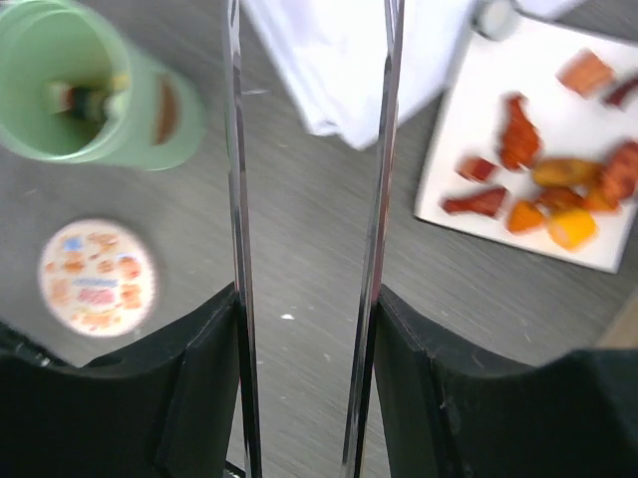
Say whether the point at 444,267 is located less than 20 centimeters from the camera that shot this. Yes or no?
no
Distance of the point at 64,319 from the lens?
43.1 centimeters
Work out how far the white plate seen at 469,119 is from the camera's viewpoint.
38.1 centimeters
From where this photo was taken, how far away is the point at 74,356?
45.2 centimeters
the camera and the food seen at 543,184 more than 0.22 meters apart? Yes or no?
yes
